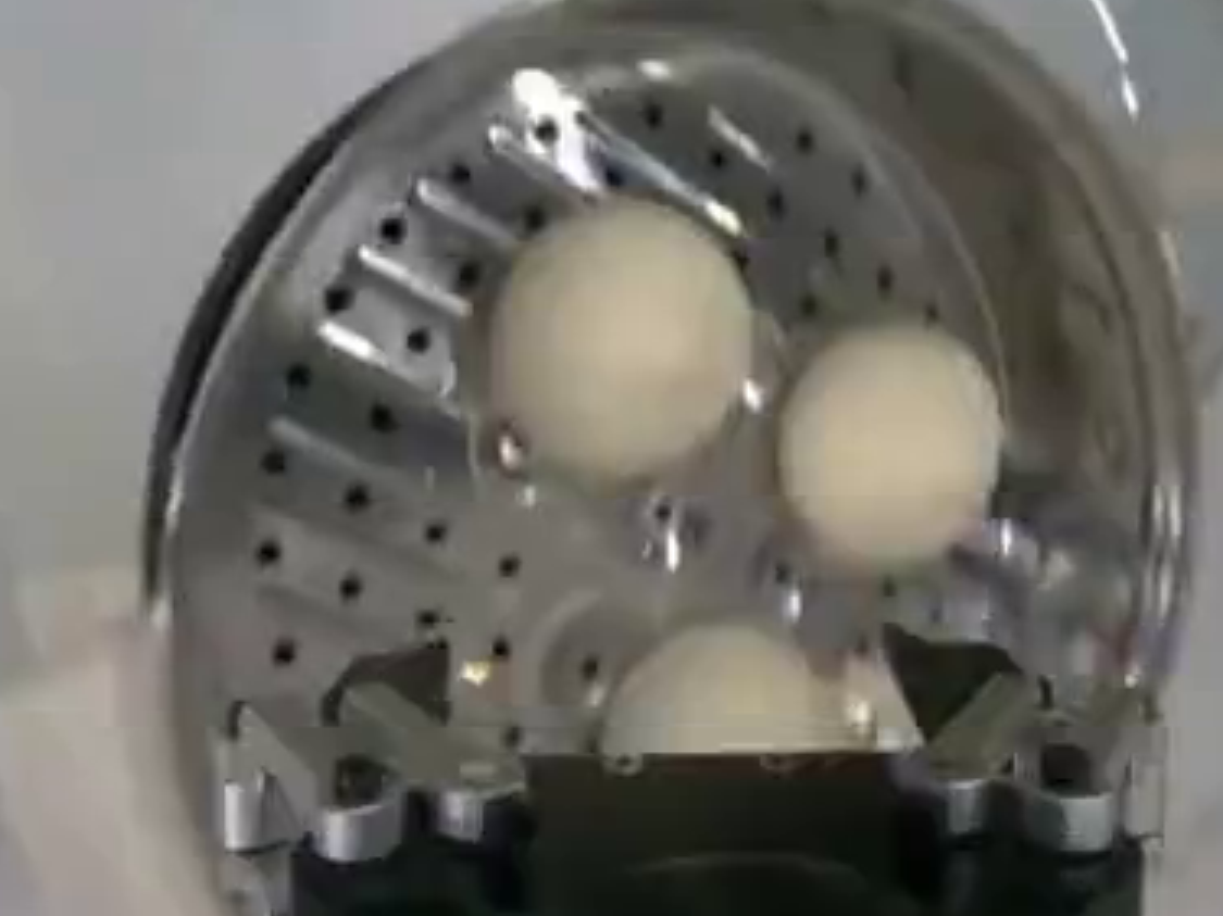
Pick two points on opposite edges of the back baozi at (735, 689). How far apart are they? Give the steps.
Physical size ~ 6.9 cm
Edge pixels: (621, 689), (839, 689)
Apparent size = 839 - 621 = 218 px
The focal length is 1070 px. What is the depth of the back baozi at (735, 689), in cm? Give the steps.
Distance = focal length * physical size / apparent size = 1070 * 6.9 / 218 = 33.9 cm
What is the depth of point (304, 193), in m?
0.262
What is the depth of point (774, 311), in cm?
34.0
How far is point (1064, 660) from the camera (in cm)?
35.2
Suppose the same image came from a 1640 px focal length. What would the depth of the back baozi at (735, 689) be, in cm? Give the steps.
Distance = focal length * physical size / apparent size = 1640 * 6.9 / 218 = 51.9 cm
